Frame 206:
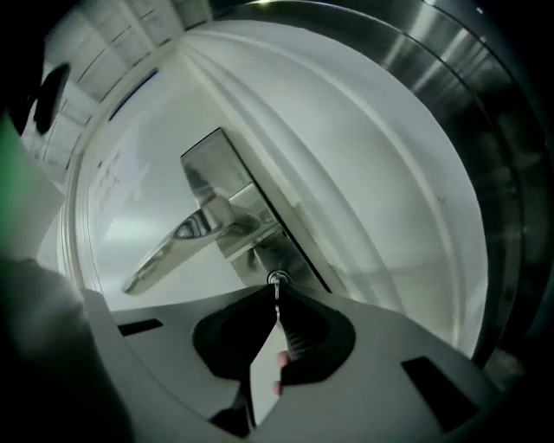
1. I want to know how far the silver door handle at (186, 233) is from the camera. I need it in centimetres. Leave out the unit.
6.9
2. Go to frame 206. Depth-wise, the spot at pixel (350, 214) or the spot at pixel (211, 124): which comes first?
spot at pixel (350, 214)
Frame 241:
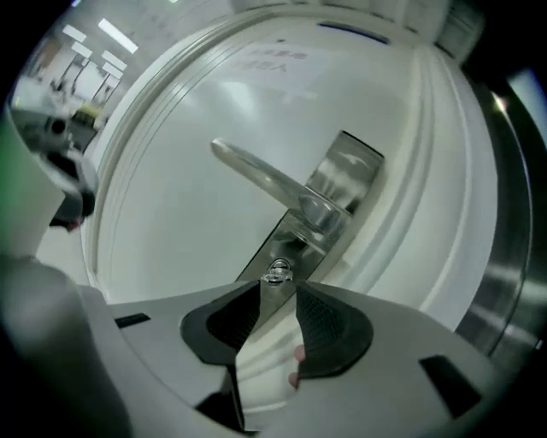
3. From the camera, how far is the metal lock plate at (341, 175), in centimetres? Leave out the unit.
14.2
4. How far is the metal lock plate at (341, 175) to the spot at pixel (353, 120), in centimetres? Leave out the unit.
10.4
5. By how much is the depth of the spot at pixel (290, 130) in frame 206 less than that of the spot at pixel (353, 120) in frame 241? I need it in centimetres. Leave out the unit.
4.6
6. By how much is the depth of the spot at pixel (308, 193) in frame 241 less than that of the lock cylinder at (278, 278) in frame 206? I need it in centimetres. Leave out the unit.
2.7
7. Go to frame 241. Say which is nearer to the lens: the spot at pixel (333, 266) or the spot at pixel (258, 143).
spot at pixel (333, 266)
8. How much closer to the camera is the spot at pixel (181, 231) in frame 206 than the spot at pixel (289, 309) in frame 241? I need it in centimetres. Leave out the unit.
7.2
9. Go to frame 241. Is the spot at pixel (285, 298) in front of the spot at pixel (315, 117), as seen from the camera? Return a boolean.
true
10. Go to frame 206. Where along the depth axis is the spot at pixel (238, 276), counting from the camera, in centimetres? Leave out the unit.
12.5
